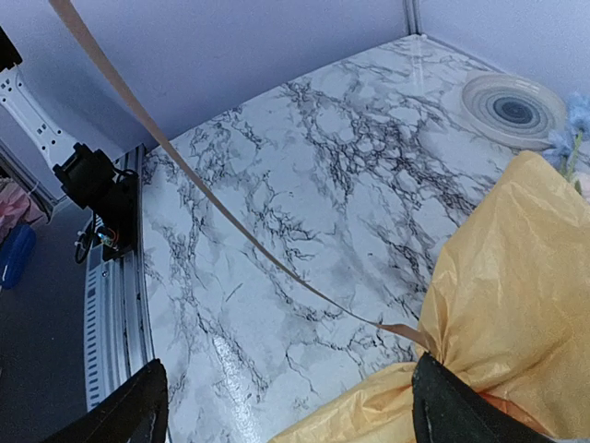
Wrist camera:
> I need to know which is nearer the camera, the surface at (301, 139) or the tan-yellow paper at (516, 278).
the tan-yellow paper at (516, 278)
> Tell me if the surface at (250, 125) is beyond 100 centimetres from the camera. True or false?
false
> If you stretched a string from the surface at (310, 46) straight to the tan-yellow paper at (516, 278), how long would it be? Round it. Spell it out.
sixty-five centimetres
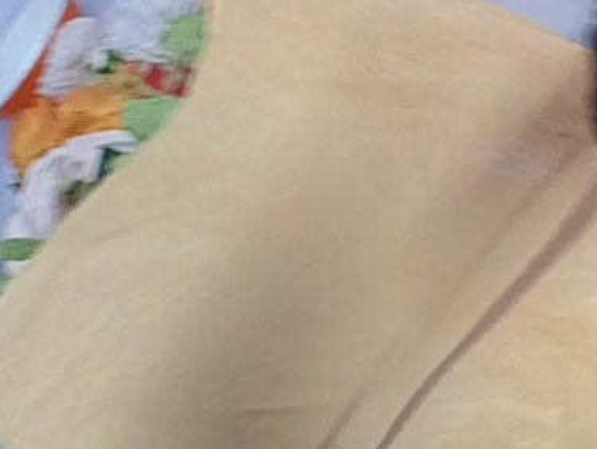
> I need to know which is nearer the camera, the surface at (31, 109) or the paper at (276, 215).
the paper at (276, 215)
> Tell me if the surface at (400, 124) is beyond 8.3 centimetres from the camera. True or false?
true
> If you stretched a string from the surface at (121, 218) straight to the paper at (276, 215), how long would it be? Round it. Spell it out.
six centimetres
